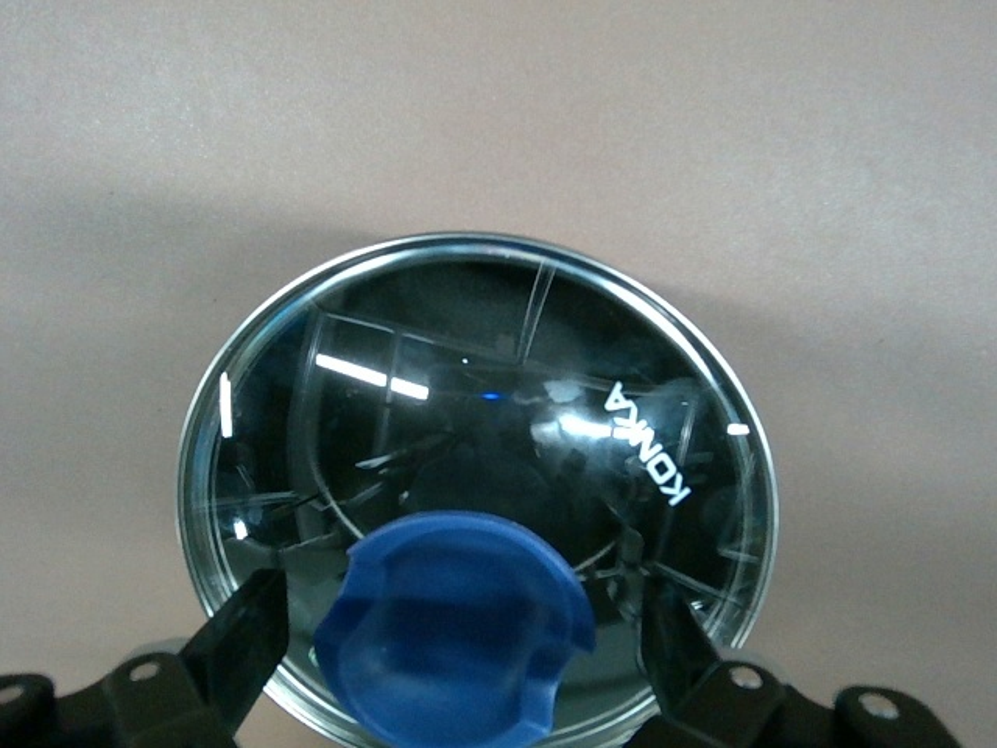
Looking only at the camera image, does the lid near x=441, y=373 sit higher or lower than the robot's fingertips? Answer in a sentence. The lid near x=441, y=373 is higher in the camera image.
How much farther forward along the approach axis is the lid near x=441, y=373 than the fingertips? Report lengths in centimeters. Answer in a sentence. Along the tool axis, the lid near x=441, y=373 sits beyond the tool tip by 4.8 centimeters.
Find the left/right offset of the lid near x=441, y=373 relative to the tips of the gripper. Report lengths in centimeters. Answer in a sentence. Taken left-right from the claw, the lid near x=441, y=373 is located 1.1 centimeters left.
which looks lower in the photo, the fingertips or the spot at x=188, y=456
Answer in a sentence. In the photo, the fingertips appear lower than the spot at x=188, y=456.
